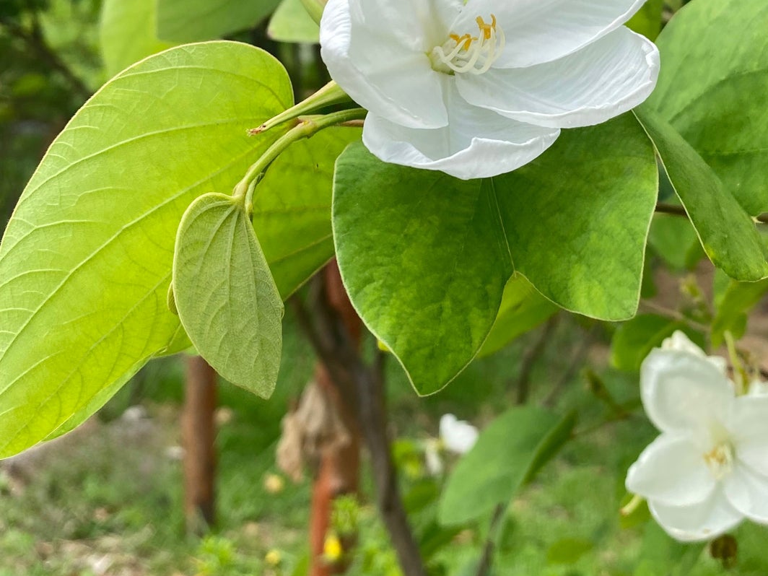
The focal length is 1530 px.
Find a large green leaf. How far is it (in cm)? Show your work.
Location: (491, 236)
Opposite edges: (346, 281), (654, 200)
Apparent size = sqrt((654 - 346)^2 + (281 - 200)^2) = 318 px
True size: about 7.5 cm
Distance = focal length * true size / apparent size = 1530 * 7.5 / 318 = 36.1 cm
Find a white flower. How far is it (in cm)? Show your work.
Location: (485, 28)
Opposite edges: (320, 28), (654, 48)
Apparent size = sqrt((654 - 320)^2 + (48 - 28)^2) = 335 px
True size: about 8.3 cm
Distance = focal length * true size / apparent size = 1530 * 8.3 / 335 = 37.9 cm
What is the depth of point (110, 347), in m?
0.37
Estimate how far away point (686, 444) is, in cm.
57.2
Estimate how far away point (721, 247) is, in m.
0.36
